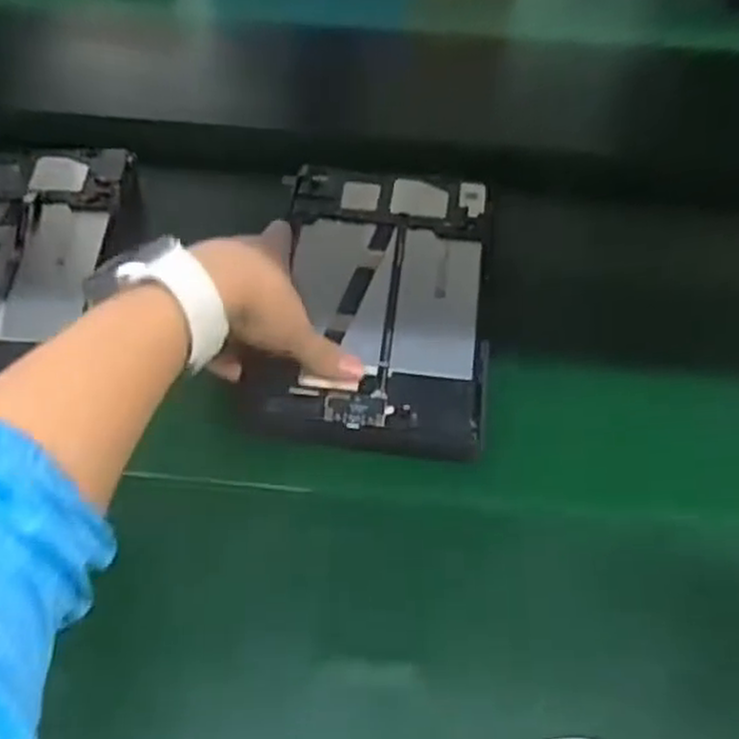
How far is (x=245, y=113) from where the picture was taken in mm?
1087

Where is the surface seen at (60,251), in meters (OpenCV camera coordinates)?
(-0.221, -0.082, 0.540)

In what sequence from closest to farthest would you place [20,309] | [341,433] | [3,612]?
1. [3,612]
2. [341,433]
3. [20,309]

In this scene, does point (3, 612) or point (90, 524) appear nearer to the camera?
point (3, 612)

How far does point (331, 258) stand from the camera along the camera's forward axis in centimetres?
53.7

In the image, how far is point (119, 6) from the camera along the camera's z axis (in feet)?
3.032

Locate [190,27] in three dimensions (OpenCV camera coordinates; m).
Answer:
(-0.218, -0.411, 0.952)

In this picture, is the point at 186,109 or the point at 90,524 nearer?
the point at 90,524

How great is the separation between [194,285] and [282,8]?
69.0cm

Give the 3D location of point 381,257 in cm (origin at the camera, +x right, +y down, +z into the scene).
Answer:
(0.8, -7.7, 54.2)

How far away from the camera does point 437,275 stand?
53.1 cm

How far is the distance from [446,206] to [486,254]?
56 mm

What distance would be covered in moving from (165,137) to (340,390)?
2.156ft

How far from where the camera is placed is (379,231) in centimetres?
55.6

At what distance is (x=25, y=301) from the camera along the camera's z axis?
510mm

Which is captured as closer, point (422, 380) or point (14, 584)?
point (14, 584)

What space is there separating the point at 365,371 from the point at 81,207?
25.7 centimetres

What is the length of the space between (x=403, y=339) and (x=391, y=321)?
0.018m

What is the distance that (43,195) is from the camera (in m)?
0.565

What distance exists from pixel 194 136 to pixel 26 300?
55.2cm

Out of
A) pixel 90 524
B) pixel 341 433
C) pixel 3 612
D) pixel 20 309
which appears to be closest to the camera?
pixel 3 612

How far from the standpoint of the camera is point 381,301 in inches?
20.27

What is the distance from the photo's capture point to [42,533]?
10.17 inches
